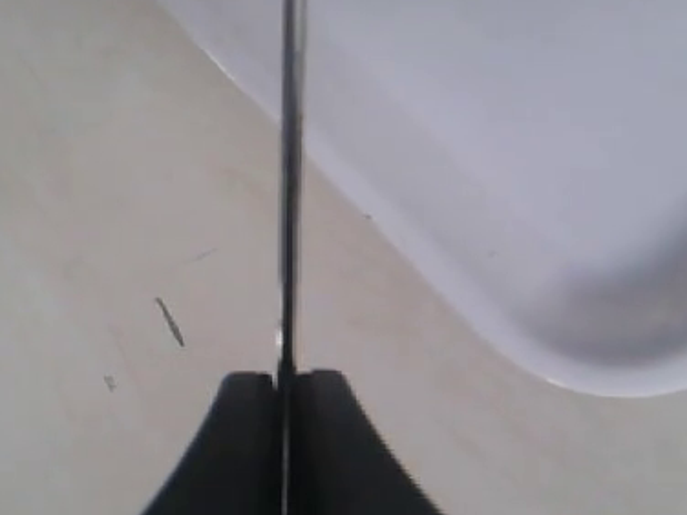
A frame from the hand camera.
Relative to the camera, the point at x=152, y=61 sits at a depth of 219 mm.
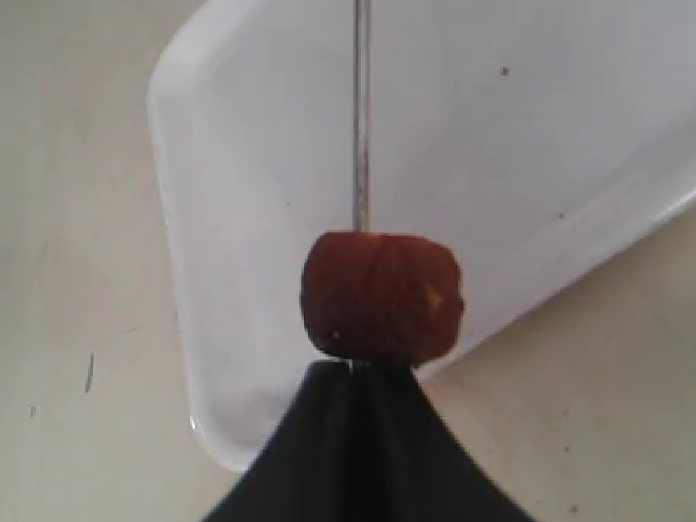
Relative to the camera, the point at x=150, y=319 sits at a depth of 248 mm.
